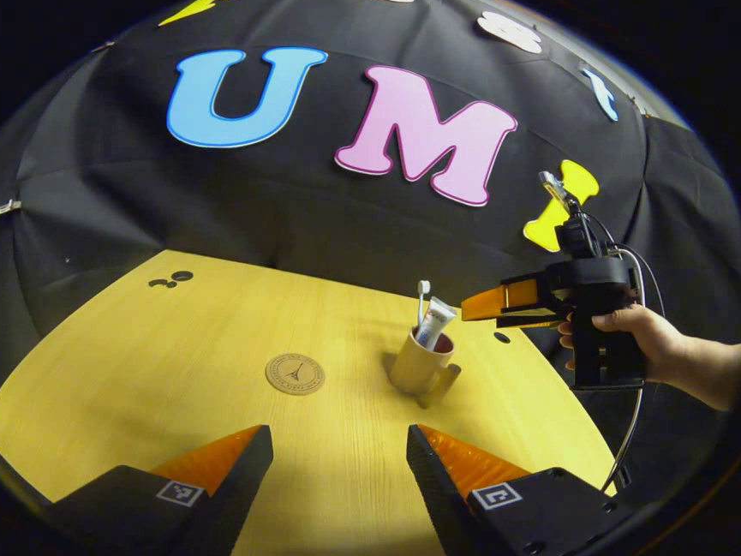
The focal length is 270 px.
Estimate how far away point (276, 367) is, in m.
0.386
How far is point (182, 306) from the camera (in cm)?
44.7
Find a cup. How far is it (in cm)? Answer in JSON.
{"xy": [421, 367], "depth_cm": 38.3}
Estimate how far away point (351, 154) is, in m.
0.473
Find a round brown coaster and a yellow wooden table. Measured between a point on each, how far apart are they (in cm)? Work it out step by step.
Round brown coaster: at (295, 373), depth ≈ 38.3 cm
Yellow wooden table: at (156, 380), depth ≈ 29.0 cm
Difference across the image ≈ 17.8 cm
Depth difference = 38.3 − 29.0 = 9.3 cm
Distance = √(difference across the image² + depth difference²) = √(17.8² + 9.3²) = 20.1 cm
